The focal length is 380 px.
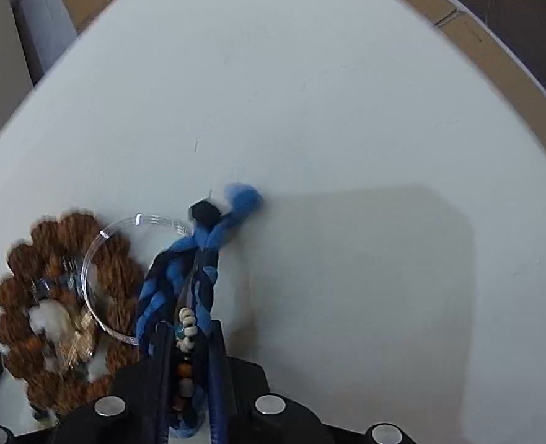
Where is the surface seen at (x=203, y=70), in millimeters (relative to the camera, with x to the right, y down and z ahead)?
(-29, -69, 161)

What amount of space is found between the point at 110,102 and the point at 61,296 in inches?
4.06

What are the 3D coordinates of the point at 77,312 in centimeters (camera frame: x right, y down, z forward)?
(-8.4, 4.0, 14.8)

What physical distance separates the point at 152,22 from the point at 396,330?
0.186m

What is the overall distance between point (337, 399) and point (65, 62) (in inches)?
9.37

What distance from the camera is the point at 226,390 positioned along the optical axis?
8.4 cm

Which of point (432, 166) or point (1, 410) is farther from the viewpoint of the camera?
point (1, 410)

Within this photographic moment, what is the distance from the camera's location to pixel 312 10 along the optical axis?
146 mm

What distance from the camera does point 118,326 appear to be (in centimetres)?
14.3

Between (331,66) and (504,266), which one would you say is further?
(331,66)

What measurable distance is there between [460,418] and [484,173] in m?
0.080

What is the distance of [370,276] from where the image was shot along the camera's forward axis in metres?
0.124

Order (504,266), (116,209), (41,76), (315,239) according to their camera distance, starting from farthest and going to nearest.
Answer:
(41,76) > (116,209) > (315,239) > (504,266)

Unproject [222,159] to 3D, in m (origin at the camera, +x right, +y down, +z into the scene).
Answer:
(-0.020, -0.025, 0.151)

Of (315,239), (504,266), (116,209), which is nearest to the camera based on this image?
(504,266)

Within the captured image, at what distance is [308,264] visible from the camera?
133 mm

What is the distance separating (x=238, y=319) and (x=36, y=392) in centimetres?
10.2

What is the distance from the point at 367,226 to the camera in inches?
5.01

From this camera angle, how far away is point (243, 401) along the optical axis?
83 millimetres

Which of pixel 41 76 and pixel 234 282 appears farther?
pixel 41 76

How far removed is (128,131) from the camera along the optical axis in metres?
0.172

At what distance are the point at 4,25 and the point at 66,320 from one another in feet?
3.754

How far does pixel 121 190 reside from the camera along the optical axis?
0.168m
